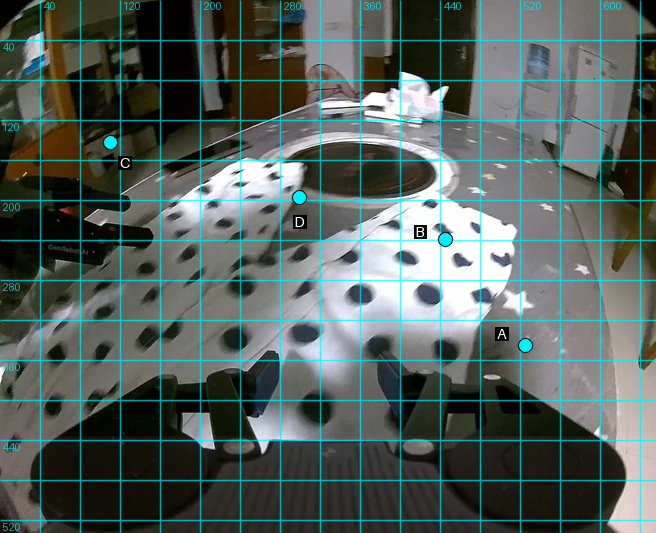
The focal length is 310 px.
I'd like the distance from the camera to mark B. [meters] 0.273 metres
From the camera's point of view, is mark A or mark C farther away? mark C
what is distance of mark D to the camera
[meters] 0.357 metres
